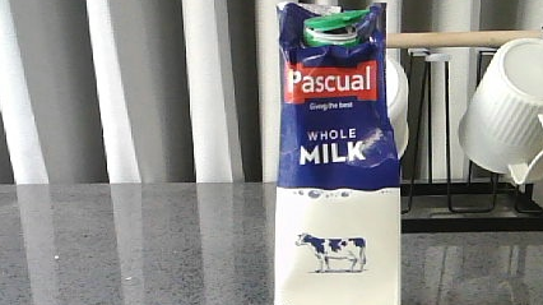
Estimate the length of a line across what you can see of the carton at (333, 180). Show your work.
Real span: about 6.4 cm
Edges: (276, 180), (399, 182)
Apparent span = sqrt((399 - 276)^2 + (182 - 180)^2) = 123 px
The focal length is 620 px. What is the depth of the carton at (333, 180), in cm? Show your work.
Distance = focal length * real span / apparent span = 620 * 6.4 / 123 = 32.3 cm
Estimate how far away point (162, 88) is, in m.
0.750
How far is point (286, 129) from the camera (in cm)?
31.4
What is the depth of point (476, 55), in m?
0.704
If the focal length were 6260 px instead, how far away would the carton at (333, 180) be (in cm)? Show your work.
Distance = focal length * real span / apparent span = 6260 * 6.4 / 123 = 325.7 cm
